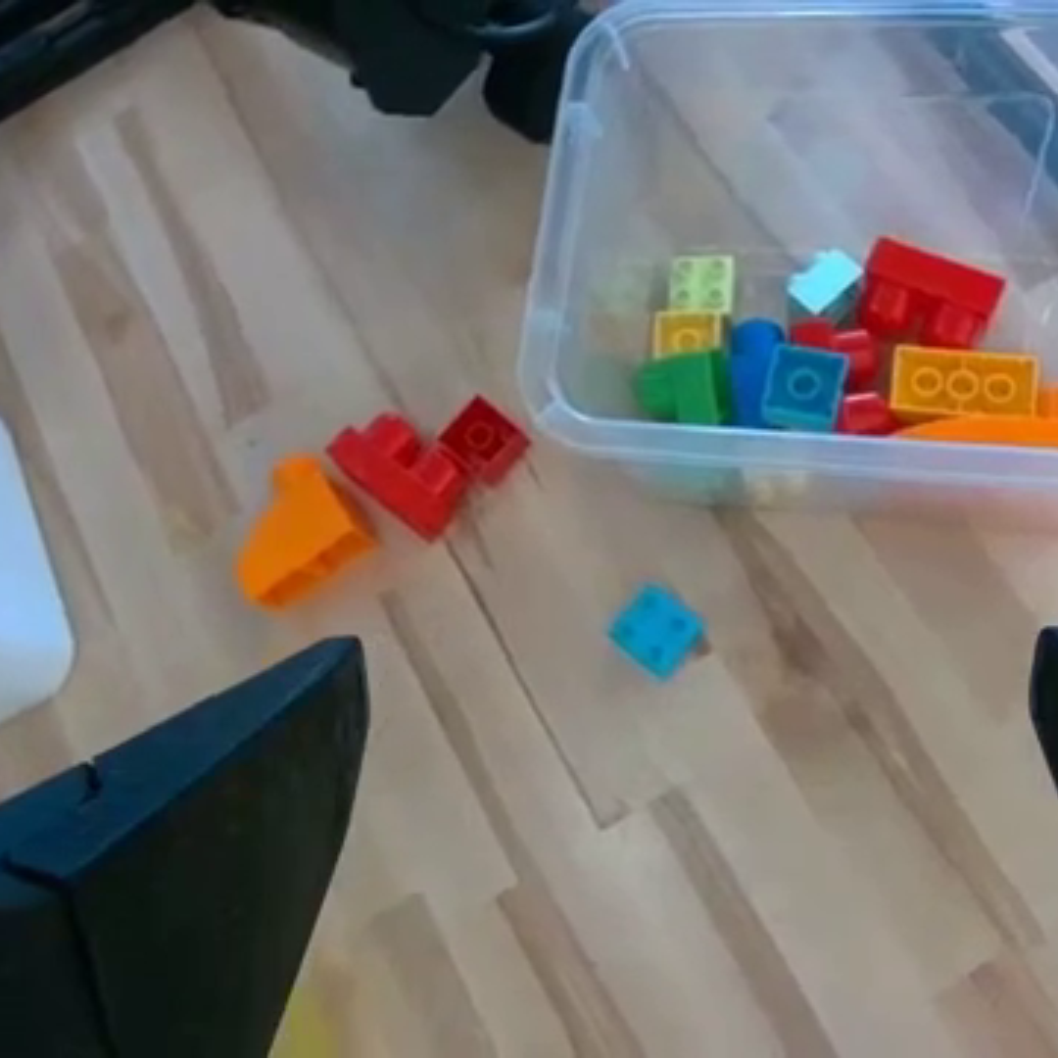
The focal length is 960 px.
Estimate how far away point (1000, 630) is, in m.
0.43
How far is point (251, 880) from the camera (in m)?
0.08
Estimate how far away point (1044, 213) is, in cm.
48.2
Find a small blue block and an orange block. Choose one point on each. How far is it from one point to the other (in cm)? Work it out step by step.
Small blue block: pixel (653, 630), depth ≈ 43.8 cm
Orange block: pixel (298, 530), depth ≈ 46.6 cm
Offset across the image ≈ 17.8 cm
Depth offset = 46.6 - 43.8 = 2.8 cm
Distance = sqrt(offset across the image^2 + depth offset^2) = sqrt(17.8^2 + 2.8^2) = 18.0 cm
